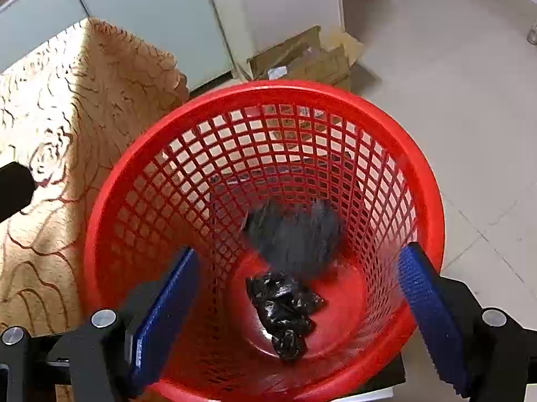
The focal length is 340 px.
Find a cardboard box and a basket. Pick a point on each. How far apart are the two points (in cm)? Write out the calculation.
Cardboard box: pixel (310, 56), depth ≈ 95.0 cm
Basket: pixel (239, 146), depth ≈ 26.0 cm
Gap in the image plane ≈ 30.7 cm
Depth gap = 95.0 - 26.0 = 69.0 cm
Total distance = sqrt(gap in the image plane^2 + depth gap^2) = sqrt(30.7^2 + 69.0^2) = 75.5 cm
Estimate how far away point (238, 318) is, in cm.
29.3
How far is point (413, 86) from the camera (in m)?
1.165
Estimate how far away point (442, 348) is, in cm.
7.2
